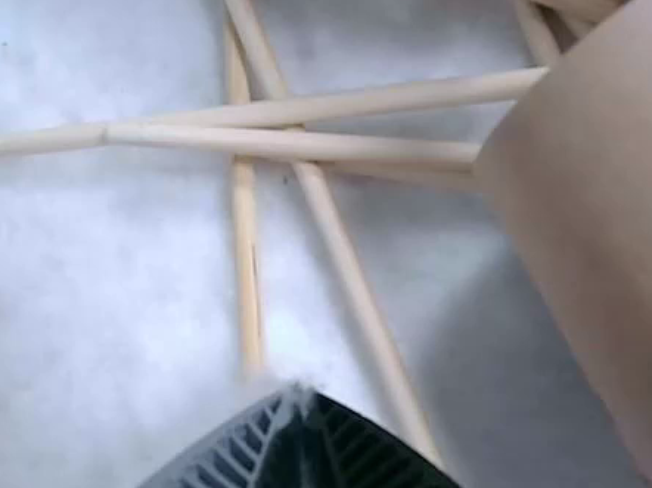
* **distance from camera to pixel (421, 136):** 0.133 metres
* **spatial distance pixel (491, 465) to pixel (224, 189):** 0.075 metres
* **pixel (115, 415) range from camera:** 0.135 metres
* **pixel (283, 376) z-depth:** 0.131 metres
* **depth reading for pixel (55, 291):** 0.140 metres
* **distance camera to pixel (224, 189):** 0.138 metres
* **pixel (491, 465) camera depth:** 0.125 metres
